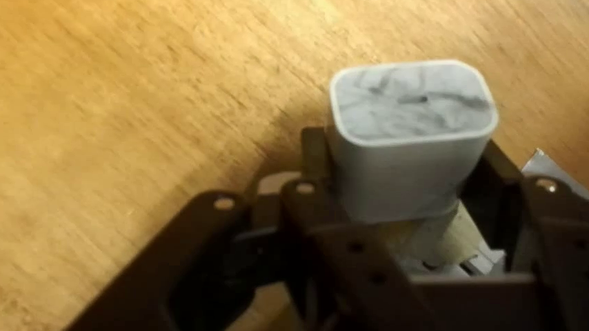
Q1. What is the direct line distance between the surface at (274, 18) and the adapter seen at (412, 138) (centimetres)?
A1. 11.1 centimetres

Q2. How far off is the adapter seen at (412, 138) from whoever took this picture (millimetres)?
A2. 123 millimetres

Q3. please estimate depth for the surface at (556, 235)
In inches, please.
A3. 3.9 inches

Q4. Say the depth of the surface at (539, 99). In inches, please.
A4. 8.7 inches

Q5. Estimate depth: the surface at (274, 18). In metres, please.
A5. 0.212 metres

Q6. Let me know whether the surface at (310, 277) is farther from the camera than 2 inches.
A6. yes

